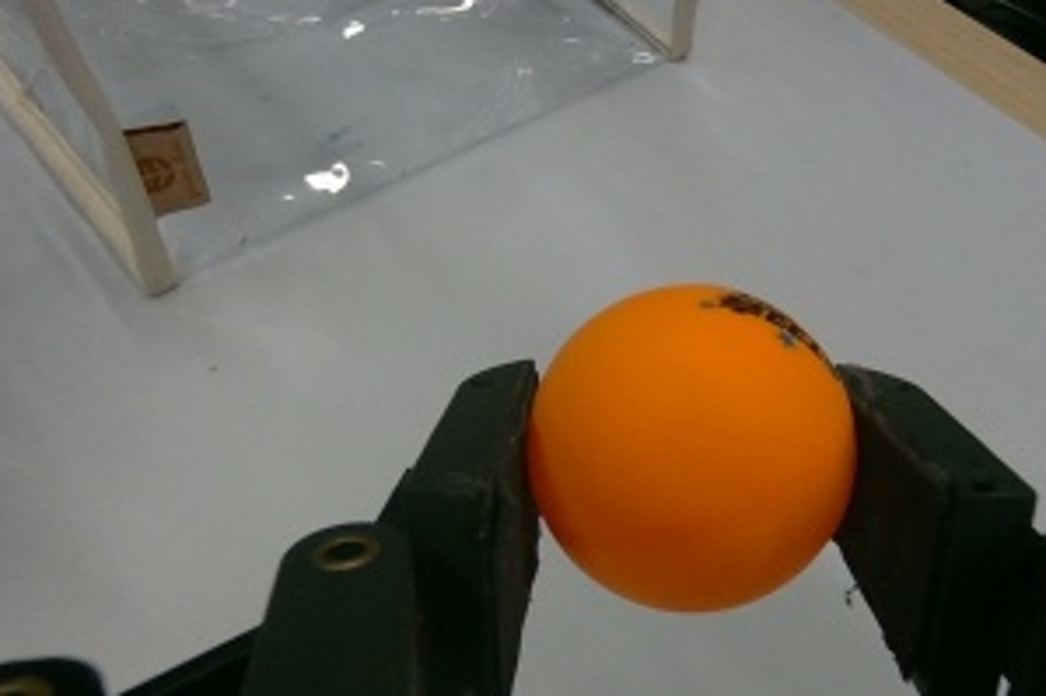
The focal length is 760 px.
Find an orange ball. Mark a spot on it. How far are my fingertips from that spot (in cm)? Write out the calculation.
Where the fingertips would meet: at (681, 424), depth: about 11.2 cm
Orange ball: at (690, 424), depth: about 6.7 cm
Ahead = object depth - fingertip depth = 6.7 - 11.2 = -4.5 cm
Right of the fingertips: about -0.3 cm
Down from the fingertips: about -0.3 cm
Distance = sqrt(ahead^2 + right^2 + down^2) = sqrt((-4.5)^2 + (-0.3)^2 + (-0.3)^2) = 4.5 cm
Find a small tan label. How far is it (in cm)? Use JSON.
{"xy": [162, 145], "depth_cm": 21.9}
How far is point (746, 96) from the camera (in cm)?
34.7
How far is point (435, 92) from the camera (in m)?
0.322
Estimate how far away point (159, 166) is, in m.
0.223
